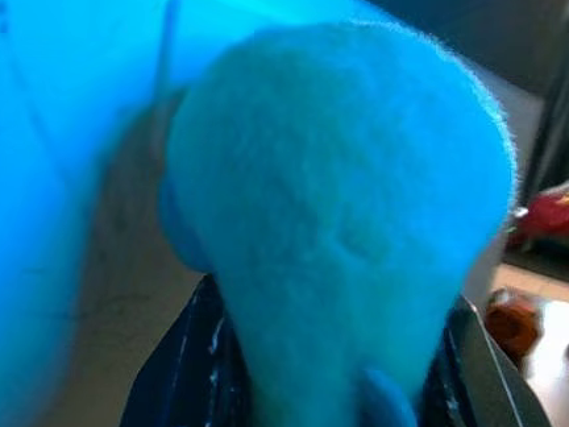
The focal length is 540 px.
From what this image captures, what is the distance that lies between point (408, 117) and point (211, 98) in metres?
0.03

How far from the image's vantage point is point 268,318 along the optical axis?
0.218 ft

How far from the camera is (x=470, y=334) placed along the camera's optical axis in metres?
0.07

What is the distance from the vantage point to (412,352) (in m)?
0.07

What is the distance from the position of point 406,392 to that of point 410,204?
0.02 metres

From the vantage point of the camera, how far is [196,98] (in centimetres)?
7.8

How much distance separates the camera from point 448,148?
0.229ft

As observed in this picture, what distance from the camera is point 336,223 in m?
0.06

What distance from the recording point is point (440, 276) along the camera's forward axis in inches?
2.70

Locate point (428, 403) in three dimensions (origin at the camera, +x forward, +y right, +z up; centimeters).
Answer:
(6.8, 1.7, -2.3)

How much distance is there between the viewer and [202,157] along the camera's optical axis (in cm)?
7.4

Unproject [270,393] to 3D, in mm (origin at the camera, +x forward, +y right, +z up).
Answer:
(66, -2, -22)

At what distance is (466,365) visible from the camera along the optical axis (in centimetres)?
7.1

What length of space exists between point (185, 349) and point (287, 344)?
0.01 meters

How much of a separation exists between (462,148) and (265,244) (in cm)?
2.8

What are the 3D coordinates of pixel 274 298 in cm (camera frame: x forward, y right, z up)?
(6.6, -0.1, -1.0)
